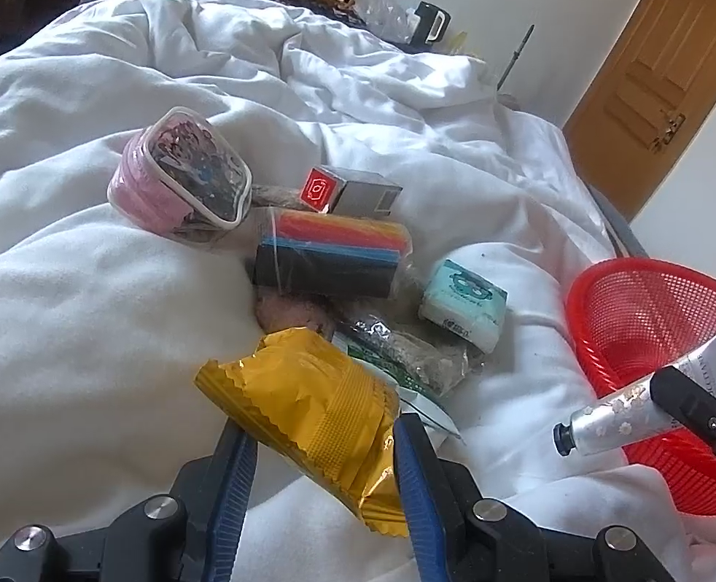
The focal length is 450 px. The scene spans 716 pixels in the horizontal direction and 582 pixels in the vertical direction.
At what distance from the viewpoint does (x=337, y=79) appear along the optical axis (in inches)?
25.86

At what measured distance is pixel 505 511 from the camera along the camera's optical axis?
0.245 ft

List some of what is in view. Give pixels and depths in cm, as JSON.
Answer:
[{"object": "yellow snack packet", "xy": [323, 409], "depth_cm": 11.1}, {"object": "hand-cream tube", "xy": [612, 422], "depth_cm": 18.3}]

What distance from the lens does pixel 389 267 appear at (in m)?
0.260

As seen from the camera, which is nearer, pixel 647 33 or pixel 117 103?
pixel 117 103

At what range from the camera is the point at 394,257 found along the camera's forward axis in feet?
0.857

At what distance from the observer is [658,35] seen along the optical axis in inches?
71.10

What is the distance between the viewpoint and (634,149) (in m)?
1.960

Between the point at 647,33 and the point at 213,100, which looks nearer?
the point at 213,100

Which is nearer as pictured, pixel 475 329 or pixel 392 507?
pixel 392 507

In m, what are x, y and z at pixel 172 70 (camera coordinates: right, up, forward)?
(-0.243, 0.299, 0.513)

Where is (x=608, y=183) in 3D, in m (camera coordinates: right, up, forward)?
(1.373, 0.589, 2.129)

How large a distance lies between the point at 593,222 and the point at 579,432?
648 mm

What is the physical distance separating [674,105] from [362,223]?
90.65 inches

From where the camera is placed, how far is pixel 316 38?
0.733 m

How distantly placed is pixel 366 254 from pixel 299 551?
164 millimetres

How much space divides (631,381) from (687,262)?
5.014 ft

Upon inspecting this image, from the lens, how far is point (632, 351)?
475 millimetres
